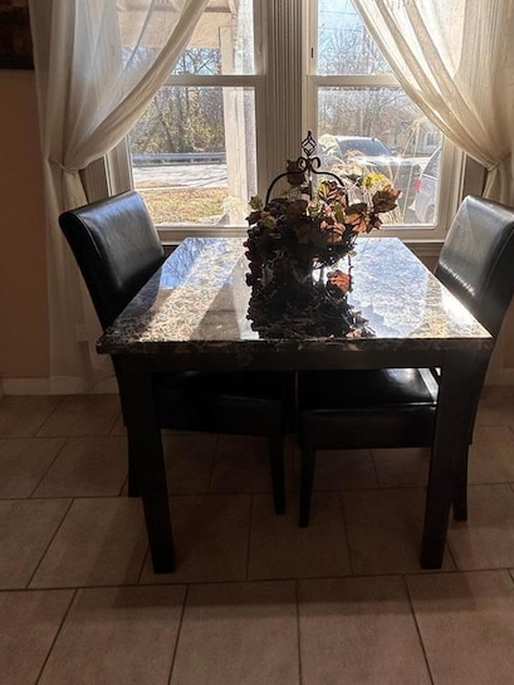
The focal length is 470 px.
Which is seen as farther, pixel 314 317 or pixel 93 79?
pixel 93 79

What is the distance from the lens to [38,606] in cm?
148

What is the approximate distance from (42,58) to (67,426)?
151cm

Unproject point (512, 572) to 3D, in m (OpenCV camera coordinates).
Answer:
(0.75, 0.66, 1.44)

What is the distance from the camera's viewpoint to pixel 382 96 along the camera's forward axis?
183 centimetres

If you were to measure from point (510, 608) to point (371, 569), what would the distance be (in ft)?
1.24

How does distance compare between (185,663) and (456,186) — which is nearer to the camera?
(185,663)

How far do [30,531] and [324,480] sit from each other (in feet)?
3.24

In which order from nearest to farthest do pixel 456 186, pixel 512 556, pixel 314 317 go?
pixel 314 317 < pixel 512 556 < pixel 456 186

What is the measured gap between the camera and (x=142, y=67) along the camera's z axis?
1.71 meters

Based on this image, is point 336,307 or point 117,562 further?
point 117,562

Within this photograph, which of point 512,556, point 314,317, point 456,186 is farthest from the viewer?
point 456,186

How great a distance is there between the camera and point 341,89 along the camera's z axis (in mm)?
1825

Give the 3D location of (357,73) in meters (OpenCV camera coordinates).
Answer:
(0.42, -1.13, 1.78)

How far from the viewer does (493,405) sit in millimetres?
2166

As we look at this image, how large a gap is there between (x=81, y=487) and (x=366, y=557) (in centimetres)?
103

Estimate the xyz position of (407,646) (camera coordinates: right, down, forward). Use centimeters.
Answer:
(39, 75, 129)

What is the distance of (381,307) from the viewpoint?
126 centimetres

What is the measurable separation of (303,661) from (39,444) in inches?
52.7

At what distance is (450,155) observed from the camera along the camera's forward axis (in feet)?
6.30

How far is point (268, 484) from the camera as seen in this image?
5.96 ft

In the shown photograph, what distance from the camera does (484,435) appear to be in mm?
1982

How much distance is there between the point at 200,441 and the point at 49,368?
864mm
